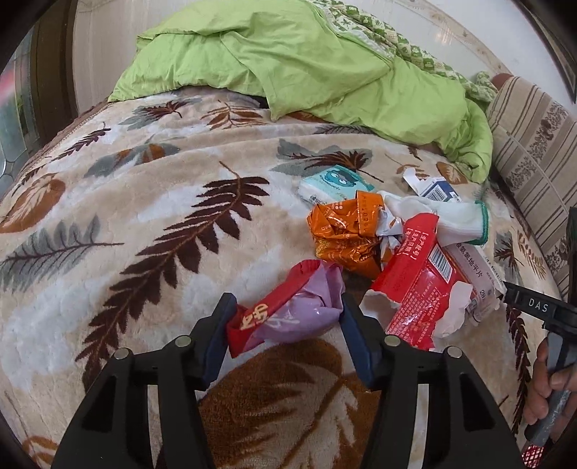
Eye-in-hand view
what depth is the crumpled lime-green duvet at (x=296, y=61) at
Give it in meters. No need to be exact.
0.32 m.
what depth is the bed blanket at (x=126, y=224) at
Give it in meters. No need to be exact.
0.15 m.
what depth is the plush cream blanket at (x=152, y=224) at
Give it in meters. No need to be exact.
0.15 m.
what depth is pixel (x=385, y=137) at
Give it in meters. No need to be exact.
0.44 m.
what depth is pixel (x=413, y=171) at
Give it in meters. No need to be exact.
0.27 m.
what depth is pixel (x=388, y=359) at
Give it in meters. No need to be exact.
0.07 m.
